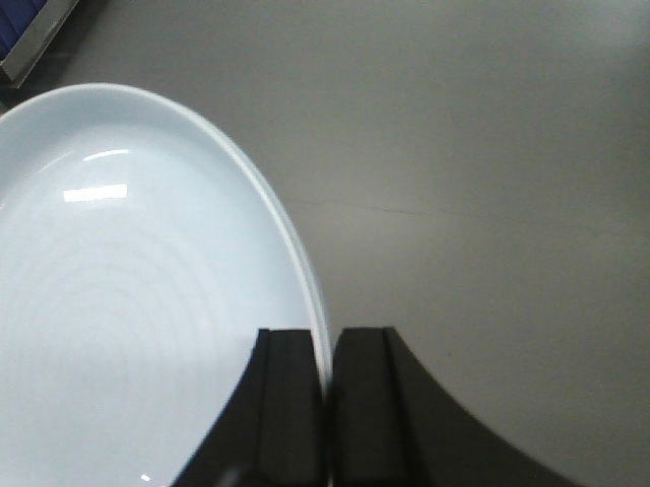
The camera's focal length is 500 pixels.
<question>Distance of the plate at <122, 304> from camera < 30 cm? True or false?</question>
<answer>true</answer>
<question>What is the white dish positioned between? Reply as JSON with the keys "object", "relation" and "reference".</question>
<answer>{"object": "white dish", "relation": "rim is between", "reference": "the two black gripper fingers"}</answer>
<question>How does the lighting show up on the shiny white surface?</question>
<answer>It shows as bright white reflections, mostly near the upper left.</answer>
<question>please estimate depth for pixel <368, 470></question>
<answer>7.7 cm</answer>
<question>What's the camera's distance to pixel <111, 442>?</question>
<answer>15.0 cm</answer>
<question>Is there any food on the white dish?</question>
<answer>No, it looks empty.</answer>
